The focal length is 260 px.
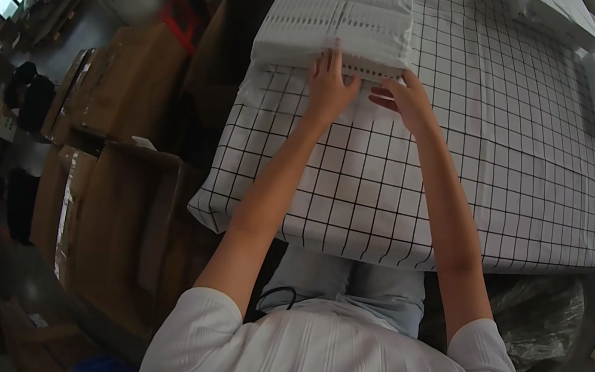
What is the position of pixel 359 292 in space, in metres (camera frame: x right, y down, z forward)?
(0.129, 0.234, 0.533)

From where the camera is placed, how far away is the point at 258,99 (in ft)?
1.73

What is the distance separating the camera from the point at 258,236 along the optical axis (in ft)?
1.22

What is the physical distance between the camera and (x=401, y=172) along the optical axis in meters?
0.46

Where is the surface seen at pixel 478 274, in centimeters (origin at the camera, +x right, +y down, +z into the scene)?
(24.8, 12.9, 29.2)

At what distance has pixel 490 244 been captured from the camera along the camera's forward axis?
39.5 cm

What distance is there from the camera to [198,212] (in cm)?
53.1

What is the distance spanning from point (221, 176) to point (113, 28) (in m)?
1.07

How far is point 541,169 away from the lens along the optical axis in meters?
0.39

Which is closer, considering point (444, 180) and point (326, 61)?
point (444, 180)

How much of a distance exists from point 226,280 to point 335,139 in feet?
1.05

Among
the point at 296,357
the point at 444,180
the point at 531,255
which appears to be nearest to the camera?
the point at 296,357

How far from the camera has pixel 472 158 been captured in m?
0.43

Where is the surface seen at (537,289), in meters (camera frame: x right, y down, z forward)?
(0.604, 0.285, 0.427)

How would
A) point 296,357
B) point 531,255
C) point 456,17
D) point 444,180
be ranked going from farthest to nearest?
point 456,17 → point 531,255 → point 444,180 → point 296,357

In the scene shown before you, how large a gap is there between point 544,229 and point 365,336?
17.98 inches

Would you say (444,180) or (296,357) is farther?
(444,180)

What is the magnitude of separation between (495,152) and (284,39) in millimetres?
491

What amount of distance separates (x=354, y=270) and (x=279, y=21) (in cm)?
56.3

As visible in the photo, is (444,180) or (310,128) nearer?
(444,180)

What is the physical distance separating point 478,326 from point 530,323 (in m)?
0.49

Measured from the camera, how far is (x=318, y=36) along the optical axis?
455mm

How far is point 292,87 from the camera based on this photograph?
523mm
